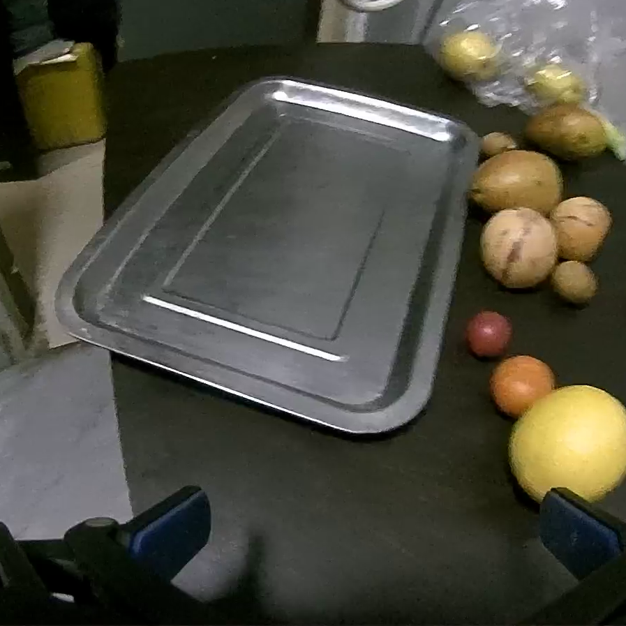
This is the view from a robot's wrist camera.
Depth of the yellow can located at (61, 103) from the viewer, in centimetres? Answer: The yellow can located at (61, 103) sits about 126.6 centimetres away.
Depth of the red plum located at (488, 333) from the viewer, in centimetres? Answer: The red plum located at (488, 333) sits about 27.0 centimetres away.
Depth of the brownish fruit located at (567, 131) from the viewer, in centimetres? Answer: The brownish fruit located at (567, 131) sits about 39.7 centimetres away.
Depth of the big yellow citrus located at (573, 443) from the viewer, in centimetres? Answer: The big yellow citrus located at (573, 443) sits about 20.4 centimetres away.
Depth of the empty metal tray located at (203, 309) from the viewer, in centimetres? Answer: The empty metal tray located at (203, 309) sits about 26.9 centimetres away.
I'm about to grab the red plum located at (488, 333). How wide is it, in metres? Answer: Best guess: 0.025 metres.
